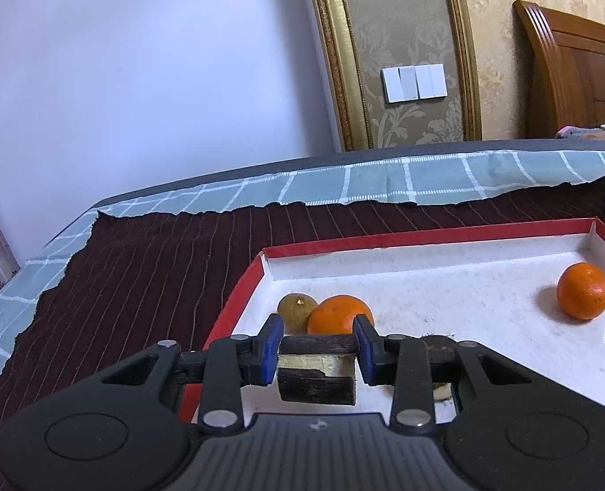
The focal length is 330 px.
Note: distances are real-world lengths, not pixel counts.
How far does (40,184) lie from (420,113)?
1204 millimetres

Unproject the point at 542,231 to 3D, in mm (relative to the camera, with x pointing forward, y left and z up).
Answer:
(230, -207, 12)

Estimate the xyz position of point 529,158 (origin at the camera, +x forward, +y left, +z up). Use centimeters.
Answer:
(41.3, -35.4, 13.7)

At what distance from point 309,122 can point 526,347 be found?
796 mm

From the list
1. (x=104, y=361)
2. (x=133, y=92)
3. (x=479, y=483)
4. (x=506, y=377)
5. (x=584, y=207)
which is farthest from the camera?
(x=133, y=92)

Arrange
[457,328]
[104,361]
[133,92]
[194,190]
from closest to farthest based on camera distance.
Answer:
[457,328] < [104,361] < [194,190] < [133,92]

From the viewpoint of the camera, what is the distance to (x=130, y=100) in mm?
768

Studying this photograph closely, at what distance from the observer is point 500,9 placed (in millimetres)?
660

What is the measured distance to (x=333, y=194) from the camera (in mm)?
449

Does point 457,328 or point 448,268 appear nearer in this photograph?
point 457,328

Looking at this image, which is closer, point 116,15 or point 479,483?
point 479,483

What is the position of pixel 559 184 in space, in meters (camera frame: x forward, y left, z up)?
(0.318, -0.324, 0.077)

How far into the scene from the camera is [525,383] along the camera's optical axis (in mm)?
65

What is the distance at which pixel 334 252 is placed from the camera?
27.5 cm

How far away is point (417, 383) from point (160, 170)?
94.8 cm

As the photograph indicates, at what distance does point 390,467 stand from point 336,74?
787 millimetres

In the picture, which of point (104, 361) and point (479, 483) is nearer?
point (479, 483)

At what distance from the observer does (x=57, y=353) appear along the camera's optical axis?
0.26 m

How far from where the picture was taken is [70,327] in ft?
0.98

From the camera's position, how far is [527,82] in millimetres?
774

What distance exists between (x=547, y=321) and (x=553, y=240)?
0.09 meters

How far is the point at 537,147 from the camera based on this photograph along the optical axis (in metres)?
0.45

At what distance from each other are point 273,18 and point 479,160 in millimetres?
627
